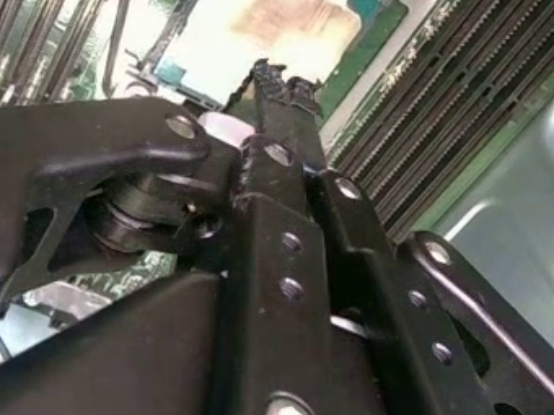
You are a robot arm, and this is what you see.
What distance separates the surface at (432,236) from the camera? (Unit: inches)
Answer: 5.1 inches
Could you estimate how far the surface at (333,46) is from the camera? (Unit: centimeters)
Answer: 18.0 centimeters
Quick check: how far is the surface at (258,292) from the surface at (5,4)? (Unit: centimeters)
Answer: 13.5 centimeters
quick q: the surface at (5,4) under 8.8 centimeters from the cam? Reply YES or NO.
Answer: NO
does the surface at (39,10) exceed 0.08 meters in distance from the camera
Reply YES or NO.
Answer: YES
